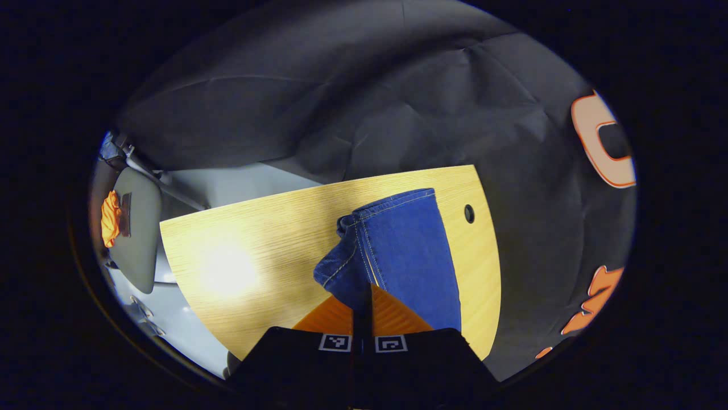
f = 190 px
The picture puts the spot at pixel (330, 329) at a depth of 8 centimeters.
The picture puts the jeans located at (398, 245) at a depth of 33 centimeters.
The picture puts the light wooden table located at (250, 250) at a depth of 23 centimeters.
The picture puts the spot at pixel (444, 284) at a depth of 37 centimeters.
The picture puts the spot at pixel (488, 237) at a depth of 52 centimeters.
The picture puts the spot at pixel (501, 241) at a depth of 52 centimeters.
